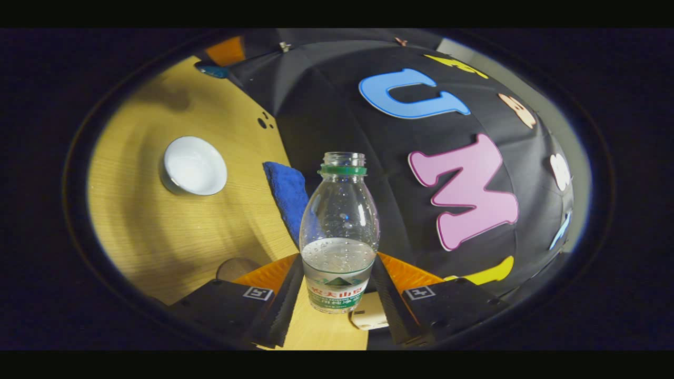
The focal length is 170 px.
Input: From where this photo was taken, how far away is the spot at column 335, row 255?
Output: 11 centimeters.
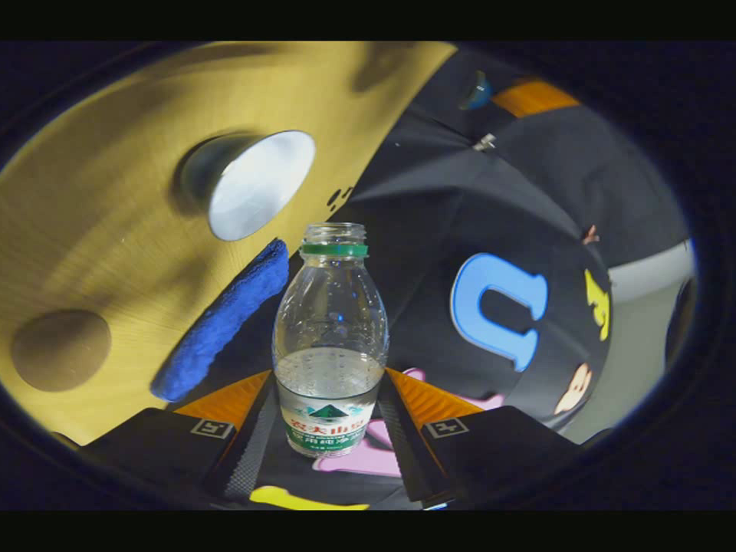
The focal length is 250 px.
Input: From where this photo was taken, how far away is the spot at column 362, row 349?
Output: 11 centimeters.
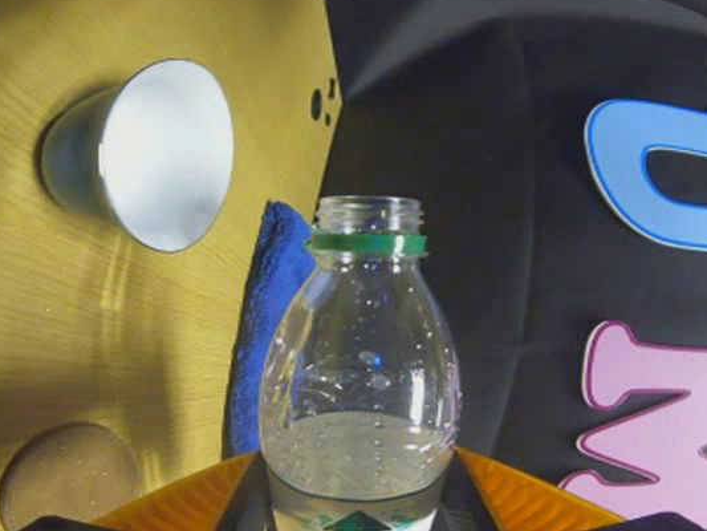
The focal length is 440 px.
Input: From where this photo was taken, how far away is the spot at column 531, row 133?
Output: 61 centimeters.
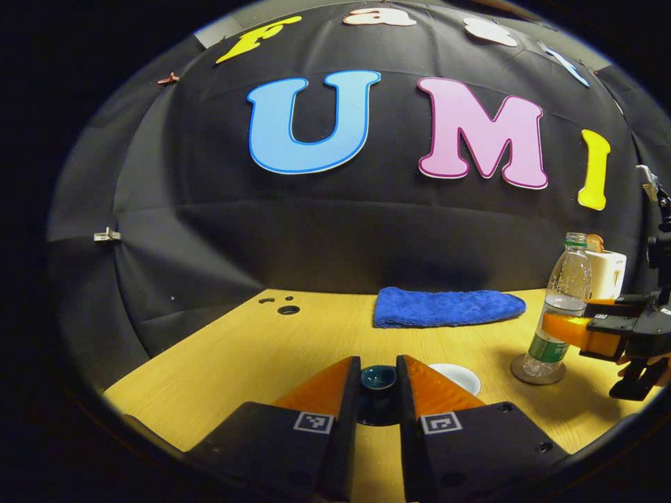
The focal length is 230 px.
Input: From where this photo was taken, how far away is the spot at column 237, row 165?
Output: 47 centimeters.
